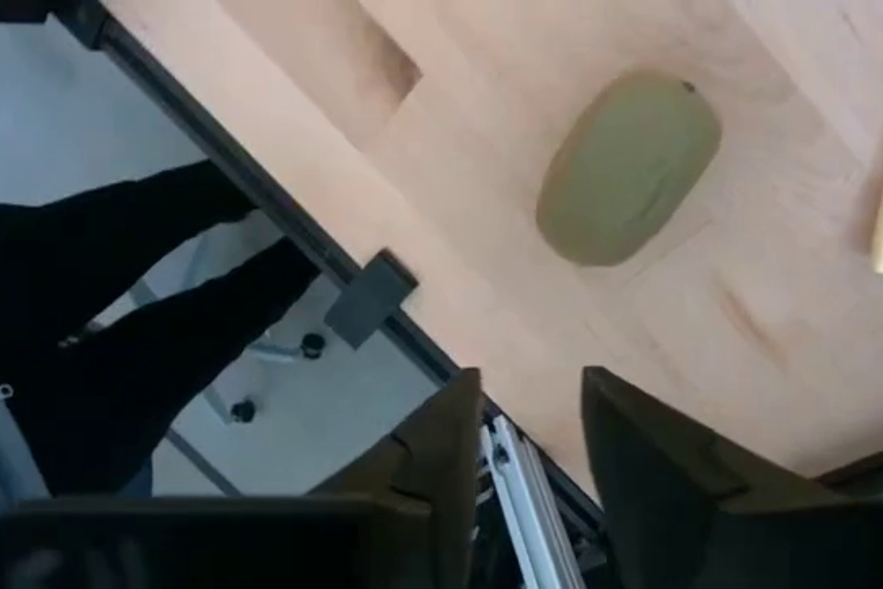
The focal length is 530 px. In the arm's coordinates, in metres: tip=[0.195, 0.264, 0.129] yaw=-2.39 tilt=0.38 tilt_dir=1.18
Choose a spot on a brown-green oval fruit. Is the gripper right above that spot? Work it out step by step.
Brown-green oval fruit: at (641, 146)
Spot straight below the gripper: (597, 231)
Offset right in the image ≈ 0.010 m
Offset up in the image ≈ 0.030 m
Image right, in the arm's axes = (cos(yaw), sin(yaw)) = (cos(-2.39), sin(-2.39)) = (-0.731, -0.683)
Image up, in the arm's axes = (-sin(yaw), cos(yaw)) = (0.683, -0.731)
Move = offset right × image right + offset up × image up = 0.010 × (-0.731, -0.683) + 0.030 × (0.683, -0.731) = (0.013, -0.029) m
Goal = tip + move = (0.195, 0.264) + (0.013, -0.029) = (0.208, 0.235) m
Length of the move = √(0.013² + (-0.029)²) = 0.032 m
Lined up (within 0.02 m)? 0.032 ≥ 0.02, so no
